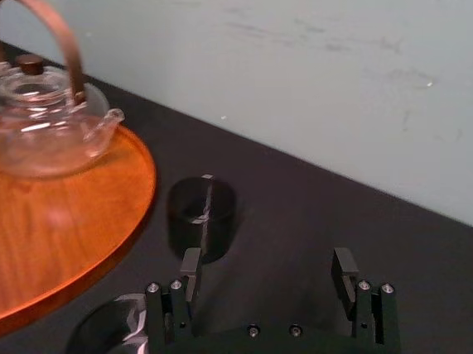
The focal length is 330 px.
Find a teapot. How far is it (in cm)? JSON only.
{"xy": [52, 122], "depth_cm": 34.4}
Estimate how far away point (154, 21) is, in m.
0.50
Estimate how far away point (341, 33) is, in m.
0.39
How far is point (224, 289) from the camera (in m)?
0.29
